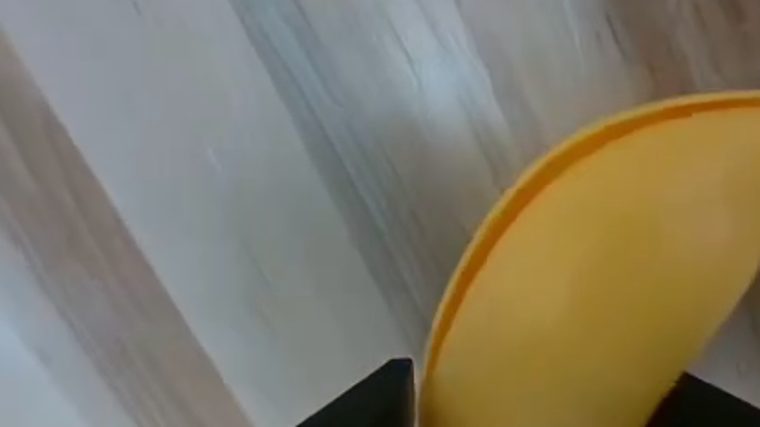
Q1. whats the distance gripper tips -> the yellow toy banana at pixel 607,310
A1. 3.5 cm

